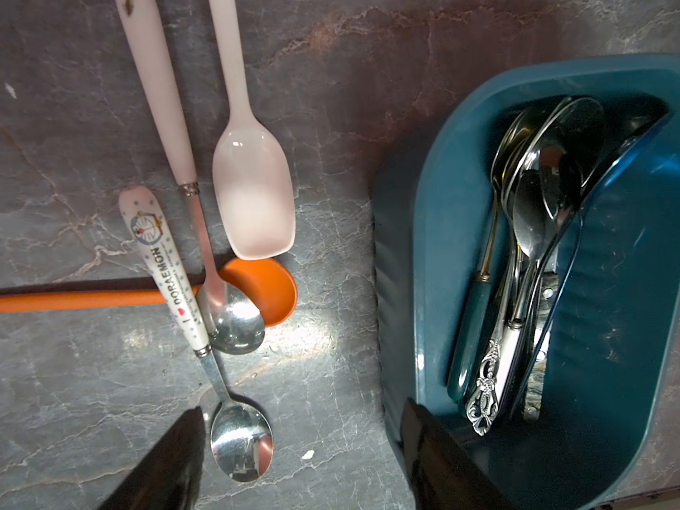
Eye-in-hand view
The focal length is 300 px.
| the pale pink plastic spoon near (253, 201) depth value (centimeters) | 15 |
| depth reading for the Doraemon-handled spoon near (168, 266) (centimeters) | 13 |
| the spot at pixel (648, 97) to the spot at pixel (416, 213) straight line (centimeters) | 14 |
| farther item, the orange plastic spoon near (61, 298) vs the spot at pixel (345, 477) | spot at pixel (345, 477) |
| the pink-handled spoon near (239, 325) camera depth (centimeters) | 16 |
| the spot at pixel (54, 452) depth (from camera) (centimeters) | 15 |
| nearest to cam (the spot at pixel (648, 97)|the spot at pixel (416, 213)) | spot at pixel (416, 213) |
